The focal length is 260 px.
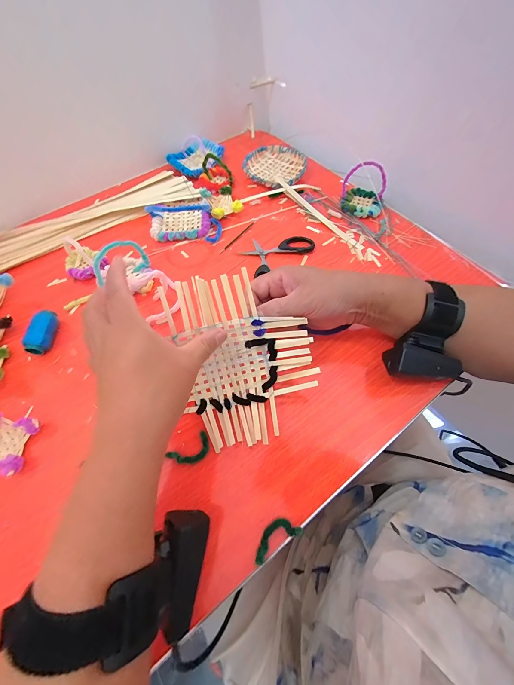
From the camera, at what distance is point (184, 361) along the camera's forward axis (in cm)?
20.1

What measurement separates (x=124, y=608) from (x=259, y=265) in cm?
35.2

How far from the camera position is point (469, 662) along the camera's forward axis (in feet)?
0.43

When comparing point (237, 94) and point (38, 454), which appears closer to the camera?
point (38, 454)

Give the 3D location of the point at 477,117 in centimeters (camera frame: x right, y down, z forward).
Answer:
(22.6, -23.1, 26.7)

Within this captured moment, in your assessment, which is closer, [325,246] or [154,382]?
[154,382]

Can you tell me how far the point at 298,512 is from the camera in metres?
0.24

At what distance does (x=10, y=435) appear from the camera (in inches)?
10.79

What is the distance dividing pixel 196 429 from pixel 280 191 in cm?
39.3

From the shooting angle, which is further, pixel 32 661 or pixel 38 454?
pixel 38 454

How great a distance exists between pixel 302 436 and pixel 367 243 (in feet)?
0.99

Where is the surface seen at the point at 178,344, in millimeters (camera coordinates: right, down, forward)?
(-76, 1, 253)

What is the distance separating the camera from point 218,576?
0.22m

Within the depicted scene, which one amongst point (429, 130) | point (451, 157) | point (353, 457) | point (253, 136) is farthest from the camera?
point (253, 136)

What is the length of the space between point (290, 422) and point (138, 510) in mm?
164

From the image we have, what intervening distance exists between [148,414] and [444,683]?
208 millimetres

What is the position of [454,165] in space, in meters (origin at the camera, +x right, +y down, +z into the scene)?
(0.266, -0.238, 0.351)

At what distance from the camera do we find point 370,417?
0.28 metres

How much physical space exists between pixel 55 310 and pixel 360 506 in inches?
19.26

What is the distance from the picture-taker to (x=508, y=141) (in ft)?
0.99

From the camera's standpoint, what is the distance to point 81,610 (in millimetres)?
126

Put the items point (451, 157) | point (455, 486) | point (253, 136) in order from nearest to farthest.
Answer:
point (455, 486) → point (451, 157) → point (253, 136)

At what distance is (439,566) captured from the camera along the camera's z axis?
0.18 m
